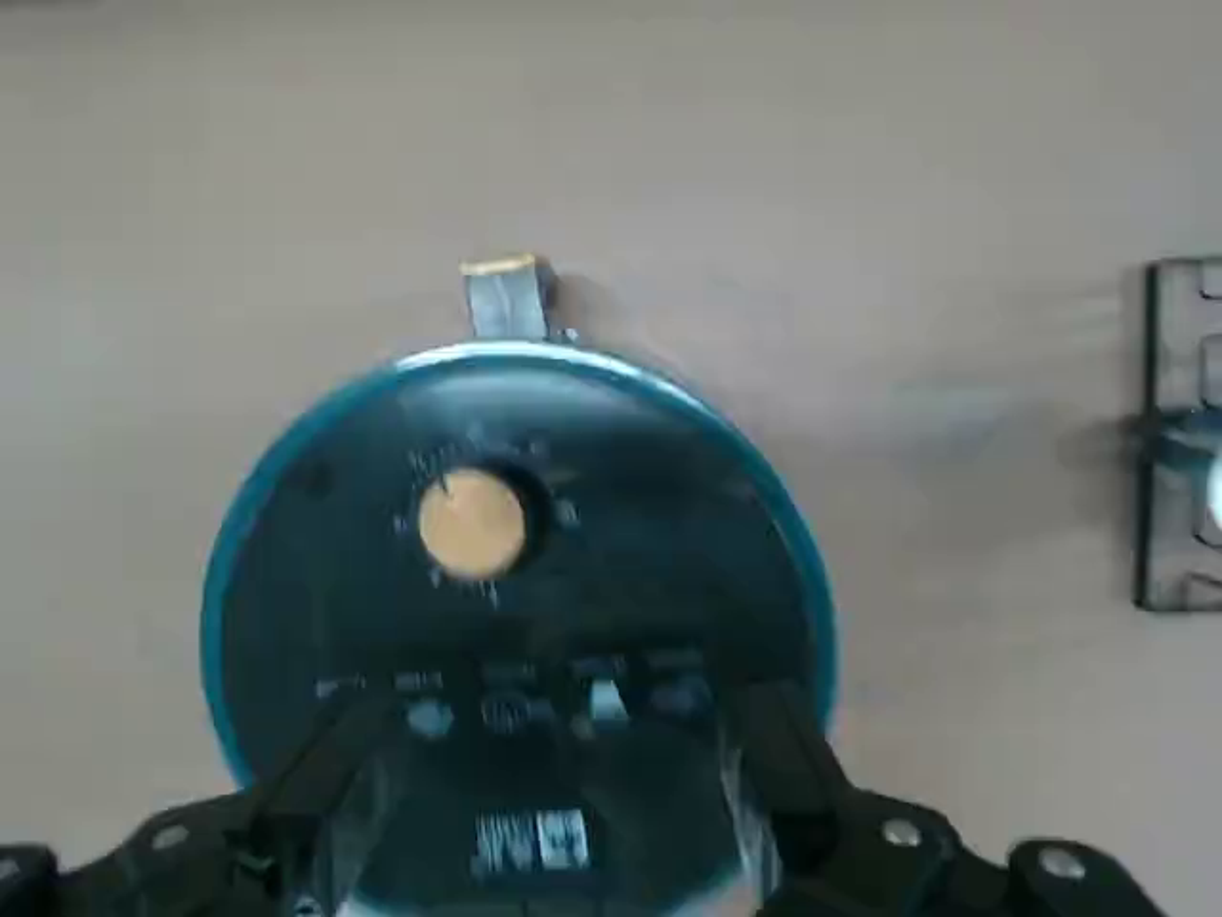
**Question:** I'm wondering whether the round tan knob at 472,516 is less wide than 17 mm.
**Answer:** No

